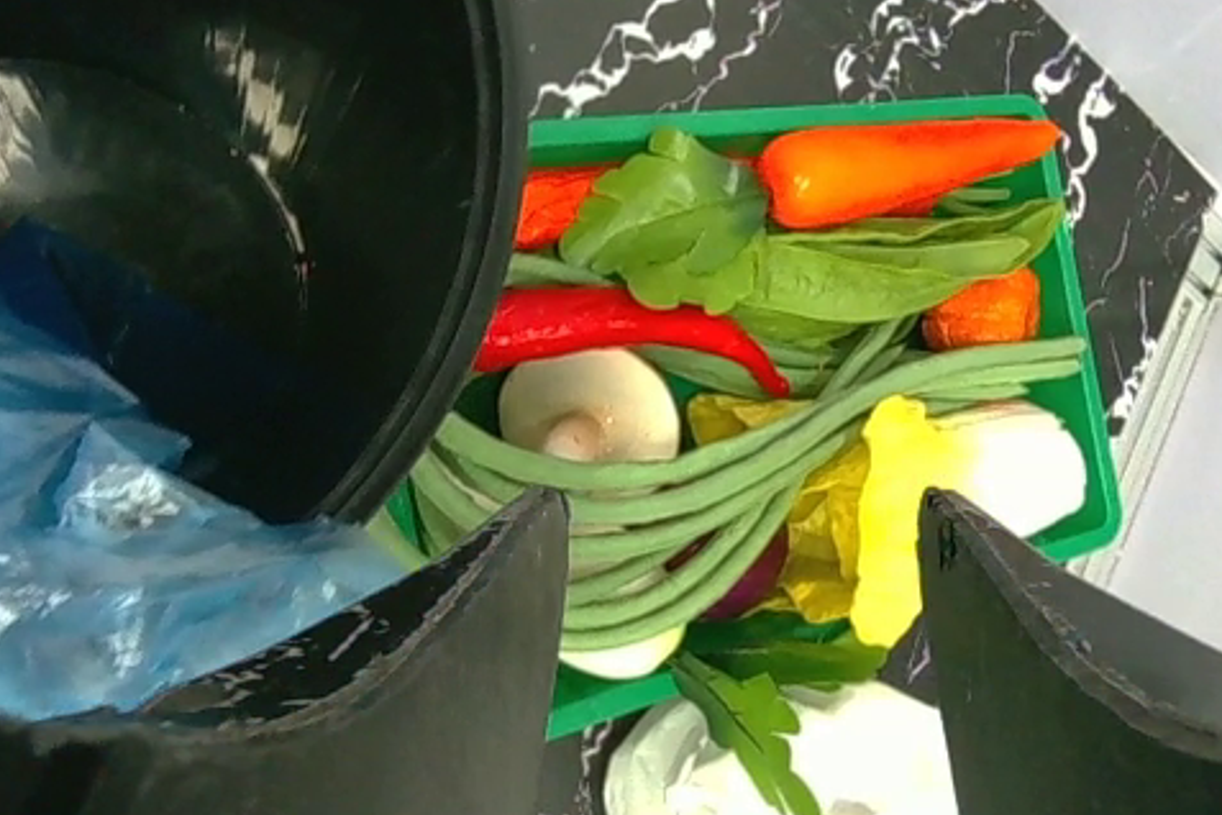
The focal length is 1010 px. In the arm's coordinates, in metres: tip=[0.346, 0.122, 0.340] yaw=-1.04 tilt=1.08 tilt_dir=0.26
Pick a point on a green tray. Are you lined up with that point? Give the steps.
Green tray: at (562, 142)
Where the gripper would land if lowered straight down: (422, 522)
Error right in the image ≈ 0.040 m
Error up in the image ≈ 0.155 m
Image right, in the arm's axes = (cos(yaw), sin(yaw)) = (cos(-1.04), sin(-1.04)) = (0.506, -0.862)
Image up, in the arm's axes = (-sin(yaw), cos(yaw)) = (0.862, 0.506)
Move = error right × image right + error up × image up = 0.040 × (0.506, -0.862) + 0.155 × (0.862, 0.506) = (0.154, 0.044) m
Goal = tip + move = (0.346, 0.122) + (0.154, 0.044) = (0.500, 0.166) m
Length of the move = √(0.154² + 0.044²) = 0.160 m
Lined up (within 0.02 m)? 0.160 ≥ 0.02, so no
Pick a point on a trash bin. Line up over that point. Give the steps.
Trash bin: at (198, 147)
Where the gripper would land if lowered straight down: (422, 522)
Error right in the image ≈ -0.096 m
Error up in the image ≈ 0.153 m
Image right, in the arm's axes = (cos(yaw), sin(yaw)) = (cos(-1.04), sin(-1.04)) = (0.506, -0.862)
Image up, in the arm's axes = (-sin(yaw), cos(yaw)) = (0.862, 0.506)
Move = error right × image right + error up × image up = -0.096 × (0.506, -0.862) + 0.153 × (0.862, 0.506) = (0.083, 0.160) m
Goal = tip + move = (0.346, 0.122) + (0.083, 0.160) = (0.429, 0.282) m
Length of the move = √(0.083² + 0.160²) = 0.180 m
Lined up to begin with (within 0.02 m)? 0.180 ≥ 0.02, so no
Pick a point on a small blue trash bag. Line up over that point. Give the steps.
Small blue trash bag: at (96, 583)
Where the gripper would land if lowered straight down: (422, 522)
Error right in the image ≈ -0.084 m
Error up in the image ≈ -0.010 m
Image right, in the arm's axes = (cos(yaw), sin(yaw)) = (cos(-1.04), sin(-1.04)) = (0.506, -0.862)
Image up, in the arm's axes = (-sin(yaw), cos(yaw)) = (0.862, 0.506)
Move = error right × image right + error up × image up = -0.084 × (0.506, -0.862) + (-0.010) × (0.862, 0.506) = (-0.051, 0.067) m
Goal = tip + move = (0.346, 0.122) + (-0.051, 0.067) = (0.295, 0.189) m
Length of the move = √((-0.051)² + 0.067²) = 0.084 m
Lined up to begin with (within 0.02 m)? 0.084 ≥ 0.02, so no
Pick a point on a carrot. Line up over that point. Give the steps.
Carrot: at (831, 178)
Where the gripper would land if lowered straight down: (422, 522)
Error right in the image ≈ 0.161 m
Error up in the image ≈ 0.154 m
Image right, in the arm's axes = (cos(yaw), sin(yaw)) = (cos(-1.04), sin(-1.04)) = (0.506, -0.862)
Image up, in the arm's axes = (-sin(yaw), cos(yaw)) = (0.862, 0.506)
Move = error right × image right + error up × image up = 0.161 × (0.506, -0.862) + 0.154 × (0.862, 0.506) = (0.214, -0.061) m
Goal = tip + move = (0.346, 0.122) + (0.214, -0.061) = (0.560, 0.061) m
Length of the move = √(0.214² + (-0.061)²) = 0.223 m
Lined up to begin with (within 0.02 m)? 0.223 ≥ 0.02, so no
